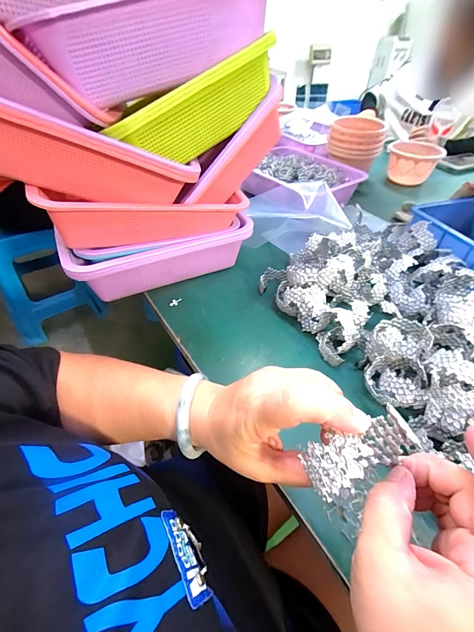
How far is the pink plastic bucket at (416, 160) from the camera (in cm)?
88.4
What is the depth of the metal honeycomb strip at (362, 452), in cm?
17.5
